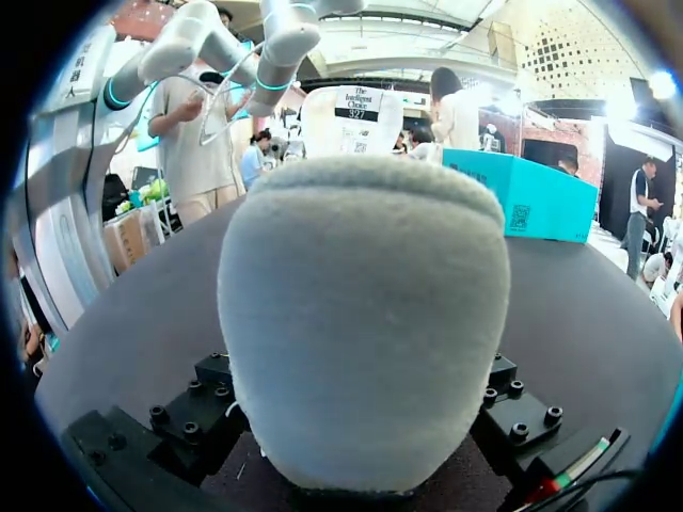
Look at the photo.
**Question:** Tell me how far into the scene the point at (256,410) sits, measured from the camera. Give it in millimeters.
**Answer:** I'd say 43 mm.

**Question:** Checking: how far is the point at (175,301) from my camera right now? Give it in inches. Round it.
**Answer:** Approximately 7 in.

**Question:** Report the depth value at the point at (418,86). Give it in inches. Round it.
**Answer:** Around 190 in.

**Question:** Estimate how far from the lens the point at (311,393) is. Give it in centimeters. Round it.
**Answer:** I'd estimate 4 cm.

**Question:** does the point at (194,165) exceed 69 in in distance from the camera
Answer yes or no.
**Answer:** no

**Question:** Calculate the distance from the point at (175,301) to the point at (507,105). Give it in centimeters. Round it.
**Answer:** approx 686 cm

